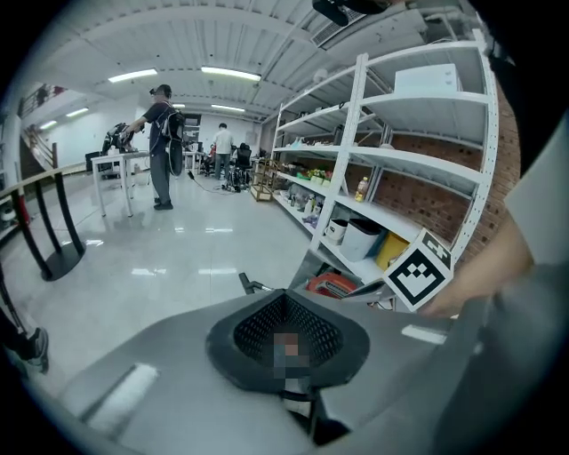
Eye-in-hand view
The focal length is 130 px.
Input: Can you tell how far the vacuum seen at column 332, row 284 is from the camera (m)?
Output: 0.369
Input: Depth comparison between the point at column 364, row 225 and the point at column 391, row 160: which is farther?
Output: point at column 364, row 225
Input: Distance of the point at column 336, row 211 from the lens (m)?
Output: 1.712
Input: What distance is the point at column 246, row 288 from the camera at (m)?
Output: 0.761
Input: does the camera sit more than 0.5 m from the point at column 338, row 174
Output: yes
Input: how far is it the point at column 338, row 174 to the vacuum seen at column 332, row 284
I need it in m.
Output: 0.966
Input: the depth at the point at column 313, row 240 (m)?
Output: 1.369
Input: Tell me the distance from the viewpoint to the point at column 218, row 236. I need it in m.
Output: 1.226
